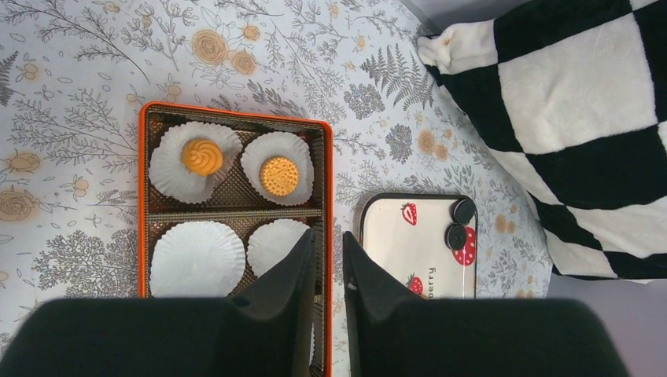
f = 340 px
Prompt: In the camera's view, which way, left or right, should the round golden cookie at column 279, row 174 be pushed to move it toward the gripper?
Response: Right

Prompt: Is the statement 'the orange swirl cookie at column 203, row 155 is to the right of the gripper, as the camera sees it' false or true?
Response: False

